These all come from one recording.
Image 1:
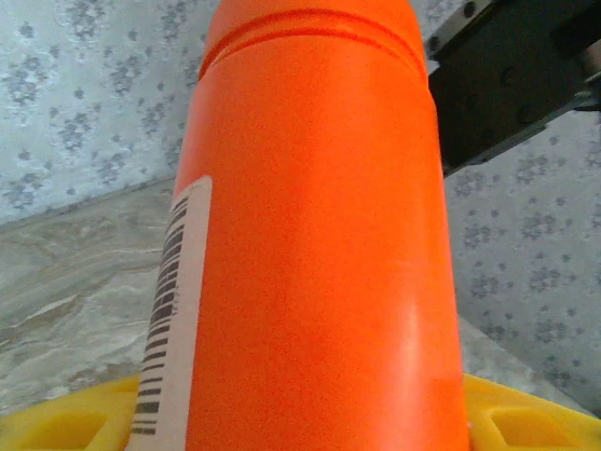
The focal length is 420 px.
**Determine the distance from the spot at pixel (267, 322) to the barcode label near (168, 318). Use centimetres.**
1.7

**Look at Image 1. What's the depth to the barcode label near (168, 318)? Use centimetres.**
6.1

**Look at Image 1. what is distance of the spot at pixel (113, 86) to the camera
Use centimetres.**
48.1

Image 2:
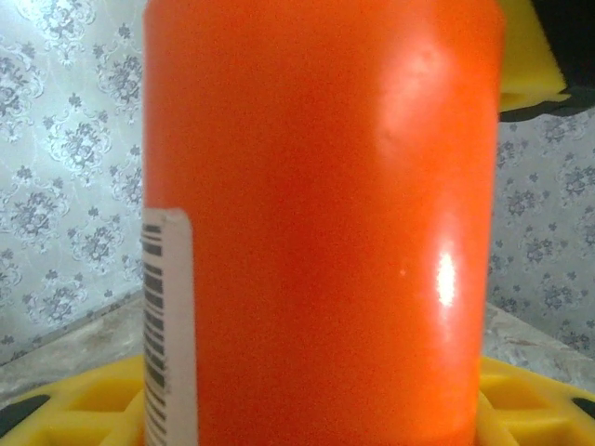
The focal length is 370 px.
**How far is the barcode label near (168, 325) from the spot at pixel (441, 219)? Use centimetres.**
3.8

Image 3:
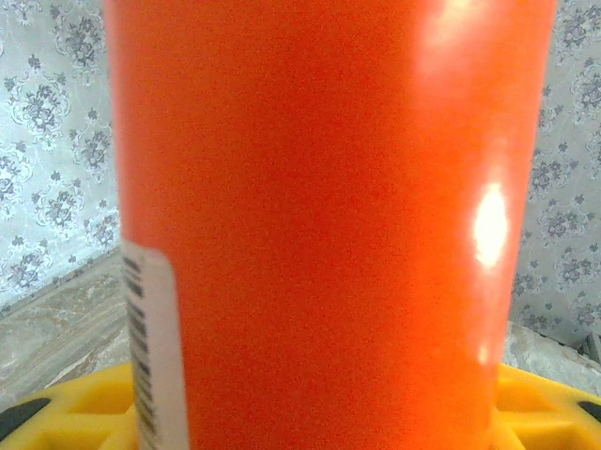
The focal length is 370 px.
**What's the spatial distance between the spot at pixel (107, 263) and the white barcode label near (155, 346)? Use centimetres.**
55.8

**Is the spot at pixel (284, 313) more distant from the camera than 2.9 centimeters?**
Yes.

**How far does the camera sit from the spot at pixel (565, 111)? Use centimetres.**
51.7

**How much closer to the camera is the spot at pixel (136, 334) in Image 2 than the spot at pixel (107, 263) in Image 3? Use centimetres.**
7.2

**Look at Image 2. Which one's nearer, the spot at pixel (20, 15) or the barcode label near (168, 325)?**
barcode label near (168, 325)

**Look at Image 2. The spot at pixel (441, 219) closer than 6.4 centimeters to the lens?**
Yes.

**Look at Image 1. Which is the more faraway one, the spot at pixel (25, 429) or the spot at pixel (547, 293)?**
spot at pixel (547, 293)

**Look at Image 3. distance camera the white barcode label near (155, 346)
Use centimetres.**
5.0

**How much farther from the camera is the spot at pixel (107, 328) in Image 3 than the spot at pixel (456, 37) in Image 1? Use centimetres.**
27.5

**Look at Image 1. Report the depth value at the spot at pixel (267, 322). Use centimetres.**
5.4

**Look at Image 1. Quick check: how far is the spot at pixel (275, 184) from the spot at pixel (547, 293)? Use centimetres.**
70.9

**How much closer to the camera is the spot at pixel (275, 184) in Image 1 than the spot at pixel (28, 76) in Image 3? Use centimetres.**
31.0

